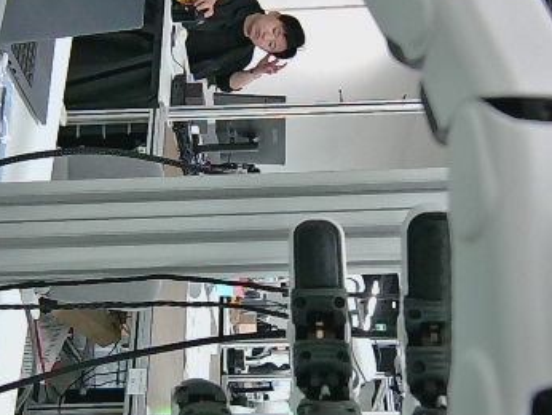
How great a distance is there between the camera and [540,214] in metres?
0.077

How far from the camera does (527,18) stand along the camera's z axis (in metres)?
0.089

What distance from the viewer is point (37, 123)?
125.5cm

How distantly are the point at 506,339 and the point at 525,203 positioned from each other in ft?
0.046

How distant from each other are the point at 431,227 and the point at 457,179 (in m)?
0.131

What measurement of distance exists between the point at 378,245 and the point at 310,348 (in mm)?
219

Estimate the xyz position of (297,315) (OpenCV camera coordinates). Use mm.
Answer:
(7, 33, 224)

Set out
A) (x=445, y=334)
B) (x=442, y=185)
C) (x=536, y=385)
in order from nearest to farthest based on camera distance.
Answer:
(x=536, y=385), (x=445, y=334), (x=442, y=185)

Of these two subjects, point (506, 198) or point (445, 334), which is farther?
point (445, 334)

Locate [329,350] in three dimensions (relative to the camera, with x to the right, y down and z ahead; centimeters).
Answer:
(1.6, 4.2, 21.6)

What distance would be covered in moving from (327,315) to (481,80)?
0.481 feet

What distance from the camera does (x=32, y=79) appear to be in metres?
1.243

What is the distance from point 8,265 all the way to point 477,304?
0.411 metres

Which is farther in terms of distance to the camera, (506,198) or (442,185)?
(442,185)

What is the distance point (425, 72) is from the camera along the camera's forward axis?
97 millimetres

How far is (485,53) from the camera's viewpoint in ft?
0.282

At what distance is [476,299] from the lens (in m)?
0.079

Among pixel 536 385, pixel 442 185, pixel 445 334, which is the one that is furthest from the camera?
pixel 442 185

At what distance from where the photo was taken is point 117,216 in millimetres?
450

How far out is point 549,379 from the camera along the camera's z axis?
72mm

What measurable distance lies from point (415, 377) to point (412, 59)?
12.3 cm

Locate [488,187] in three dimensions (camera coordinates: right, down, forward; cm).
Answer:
(2.3, -0.2, 8.0)

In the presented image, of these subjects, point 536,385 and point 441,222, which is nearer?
point 536,385
